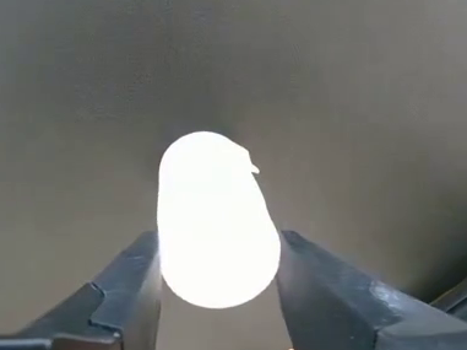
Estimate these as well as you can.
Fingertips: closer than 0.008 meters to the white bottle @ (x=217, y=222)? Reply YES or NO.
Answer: NO
